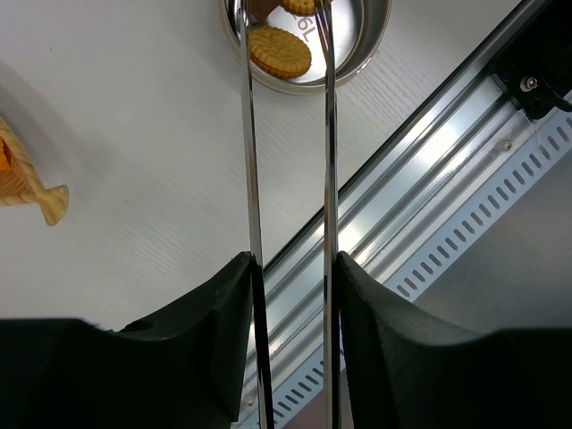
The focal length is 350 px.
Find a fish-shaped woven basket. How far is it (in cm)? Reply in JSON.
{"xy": [21, 183], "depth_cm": 25.1}
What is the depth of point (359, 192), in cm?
31.7
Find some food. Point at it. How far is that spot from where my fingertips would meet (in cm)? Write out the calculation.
Where the fingertips would meet: at (292, 260), depth ~ 14.9 cm
Food: at (279, 53), depth ~ 23.8 cm
Forward = object depth - fingertip depth = 23.8 - 14.9 = 8.9 cm
Right of the fingertips ~ -0.9 cm
Down from the fingertips ~ -13.0 cm
Distance = sqrt(forward**2 + right**2 + down**2) = sqrt(8.9**2 + (-0.9)**2 + (-13.0)**2) = 15.8 cm
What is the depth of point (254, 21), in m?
0.25
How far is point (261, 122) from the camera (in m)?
0.29
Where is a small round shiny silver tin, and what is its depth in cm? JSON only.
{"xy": [360, 20], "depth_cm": 26.5}
